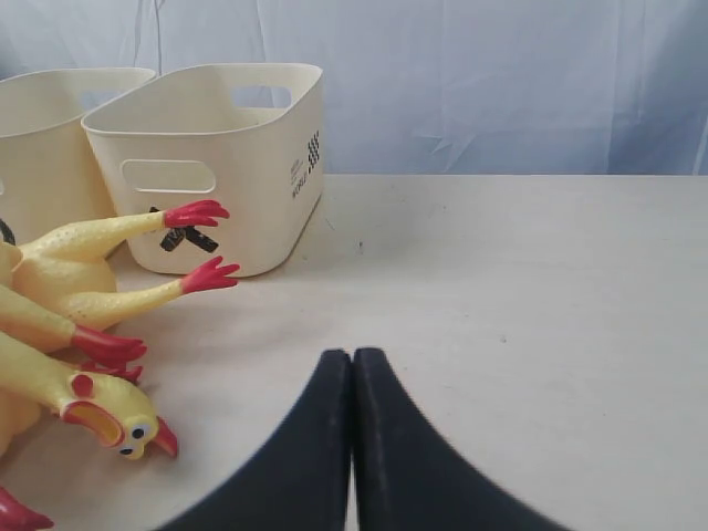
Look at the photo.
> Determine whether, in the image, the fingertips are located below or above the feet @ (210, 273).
below
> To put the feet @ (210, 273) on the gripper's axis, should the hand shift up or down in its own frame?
down
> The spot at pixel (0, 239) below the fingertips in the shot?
no
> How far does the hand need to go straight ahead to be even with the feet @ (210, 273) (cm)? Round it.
27 centimeters
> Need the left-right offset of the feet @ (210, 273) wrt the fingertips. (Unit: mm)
101 millimeters left
